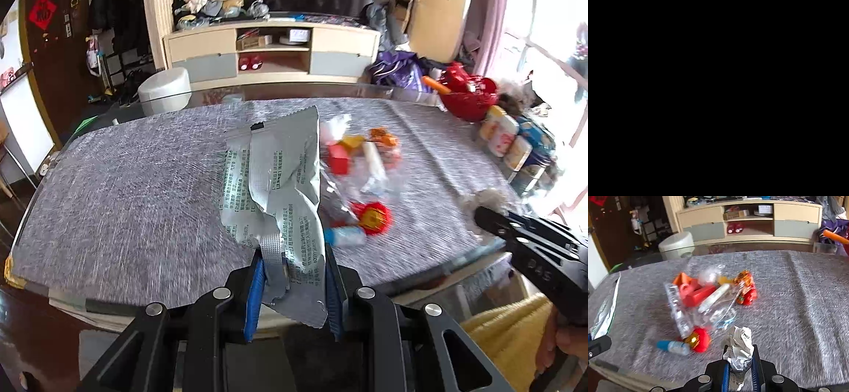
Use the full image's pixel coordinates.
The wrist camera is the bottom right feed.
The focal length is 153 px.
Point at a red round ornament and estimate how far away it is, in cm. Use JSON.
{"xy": [702, 339], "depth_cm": 21.7}
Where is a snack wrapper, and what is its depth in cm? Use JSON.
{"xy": [746, 291], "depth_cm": 25.9}
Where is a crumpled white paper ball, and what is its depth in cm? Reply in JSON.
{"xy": [739, 343], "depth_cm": 10.0}
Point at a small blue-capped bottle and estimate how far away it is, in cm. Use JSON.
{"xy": [672, 345], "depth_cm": 22.0}
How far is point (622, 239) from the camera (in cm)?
168.8
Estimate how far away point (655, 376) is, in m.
0.20
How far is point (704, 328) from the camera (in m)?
0.23
